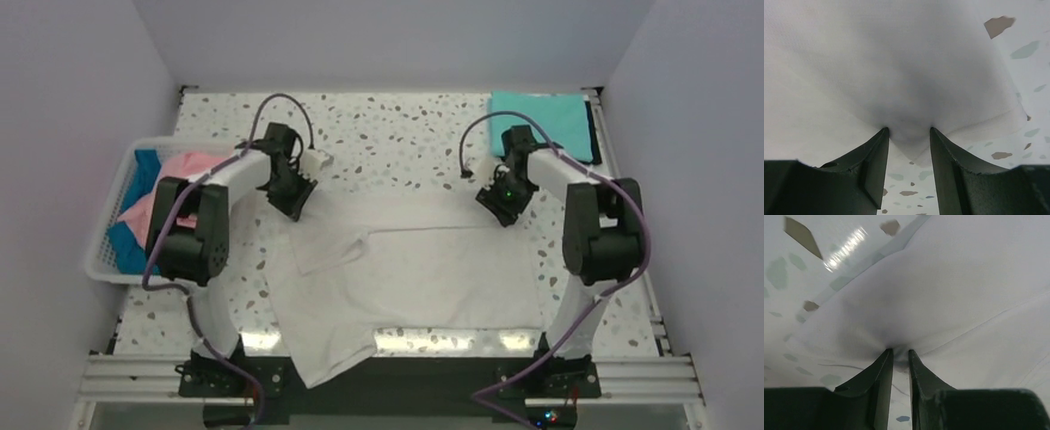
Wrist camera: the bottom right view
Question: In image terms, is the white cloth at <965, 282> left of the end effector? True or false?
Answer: false

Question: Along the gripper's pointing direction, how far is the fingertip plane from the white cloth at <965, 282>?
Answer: Around 1.9 centimeters forward.

